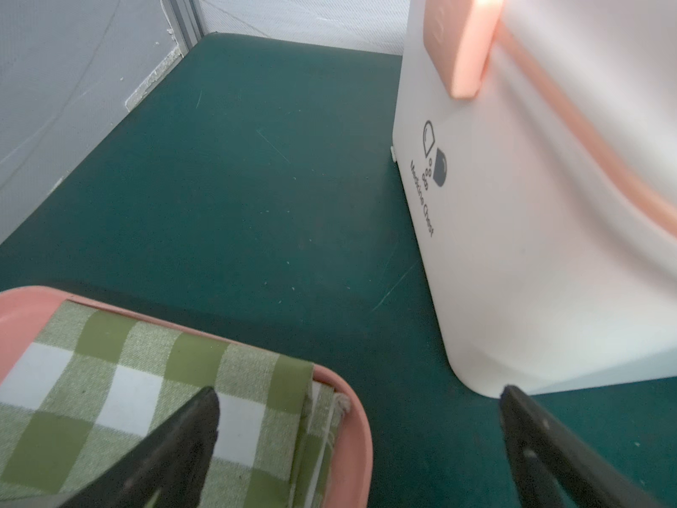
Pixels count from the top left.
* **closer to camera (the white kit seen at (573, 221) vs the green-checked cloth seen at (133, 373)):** the white kit
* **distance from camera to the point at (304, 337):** 6.5in
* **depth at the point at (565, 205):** 2.6in
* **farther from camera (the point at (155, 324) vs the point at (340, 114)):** the point at (340, 114)
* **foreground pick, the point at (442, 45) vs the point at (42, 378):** the point at (442, 45)
